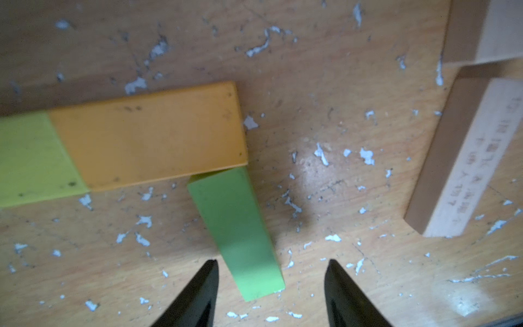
For the fingers to point straight at the green block at (238, 232), how much horizontal and vertical travel is needed?
Answer:
left by 1.4 centimetres and up by 2.4 centimetres
Which way is the orange block at (150, 135) from the fingertips, left or right, and how far?
Answer:
left by 4.3 centimetres
I'd like the distance from the camera to the orange block at (150, 135).
Answer:
about 6.6 centimetres
In the gripper's camera frame: up or down to point at the orange block at (150, 135)?
Answer:
up
The green block at (238, 232) — depth?
Answer:
about 8.4 centimetres
